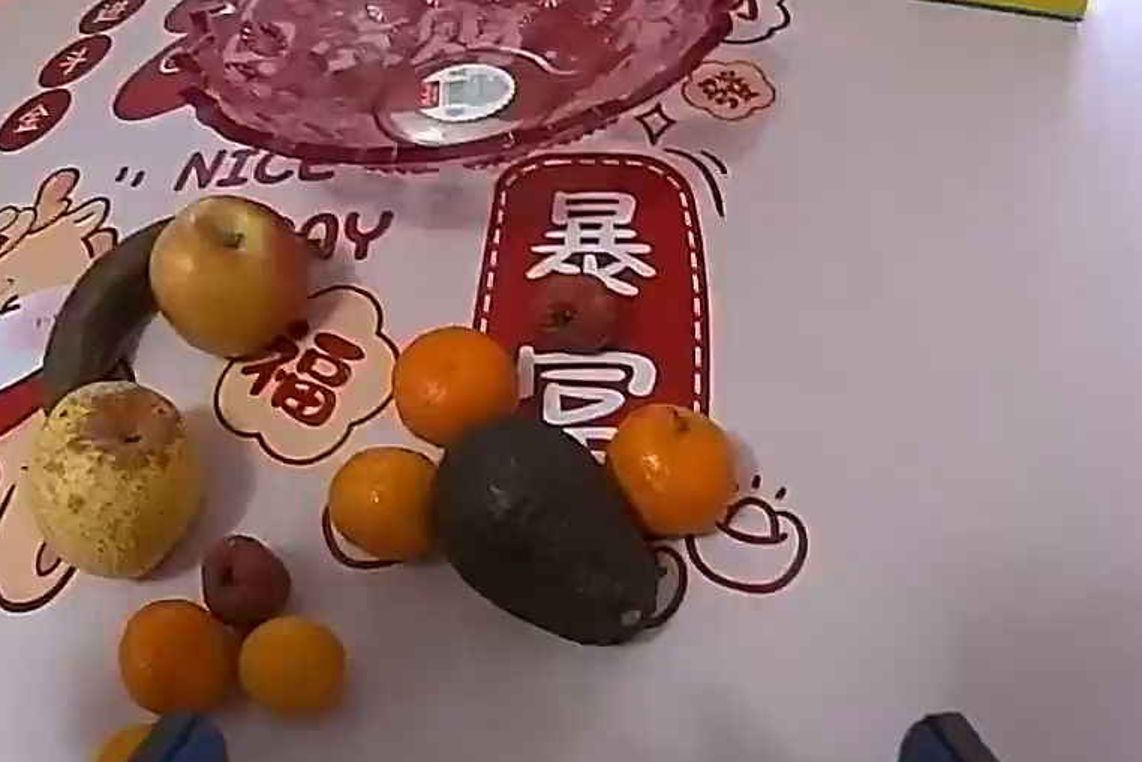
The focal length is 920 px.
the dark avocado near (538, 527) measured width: 0.053m
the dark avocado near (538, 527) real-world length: 0.080m
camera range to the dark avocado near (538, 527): 0.271m
